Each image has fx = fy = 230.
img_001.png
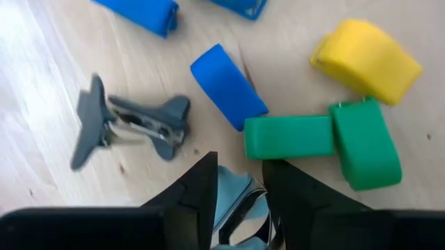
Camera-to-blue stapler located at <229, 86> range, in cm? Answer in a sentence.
In camera coordinates, the blue stapler located at <229, 86> has a depth of 9.7 cm.
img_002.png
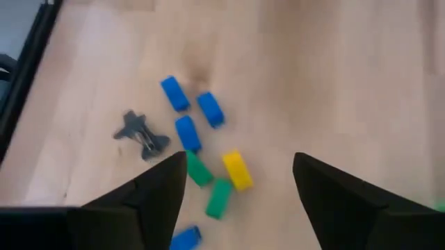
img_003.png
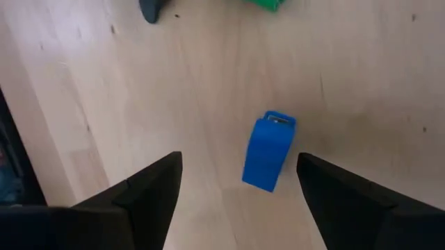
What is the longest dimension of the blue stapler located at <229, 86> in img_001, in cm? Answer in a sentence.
The length of the blue stapler located at <229, 86> in img_001 is about 3.4 cm.
